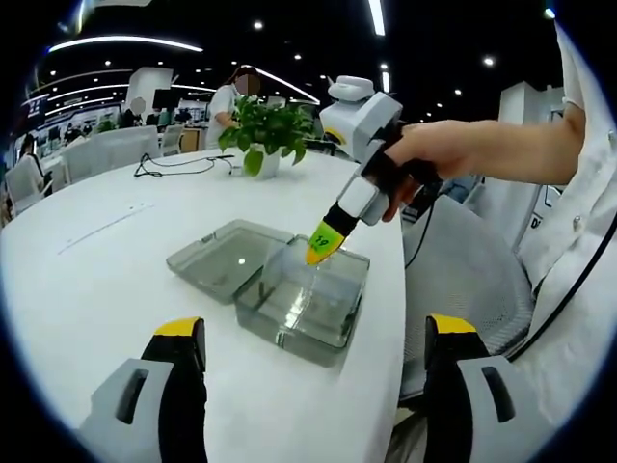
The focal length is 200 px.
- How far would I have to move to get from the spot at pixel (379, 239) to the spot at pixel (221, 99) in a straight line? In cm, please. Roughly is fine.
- In the real scene, the spot at pixel (379, 239) and the spot at pixel (221, 99) are separated by 152 cm, point to point.
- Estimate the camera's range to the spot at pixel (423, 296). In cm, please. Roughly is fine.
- From where the picture was taken, the spot at pixel (423, 296) is about 29 cm away.
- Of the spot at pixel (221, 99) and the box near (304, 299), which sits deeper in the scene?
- Ranking the spot at pixel (221, 99) and the box near (304, 299) by depth, the farther comes out as the spot at pixel (221, 99).
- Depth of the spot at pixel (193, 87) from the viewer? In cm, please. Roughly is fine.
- Along the camera's viewing axis, the spot at pixel (193, 87) is 371 cm out.
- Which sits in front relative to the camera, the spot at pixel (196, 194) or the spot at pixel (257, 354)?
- Between the spot at pixel (196, 194) and the spot at pixel (257, 354), the lens is nearest to the spot at pixel (257, 354).
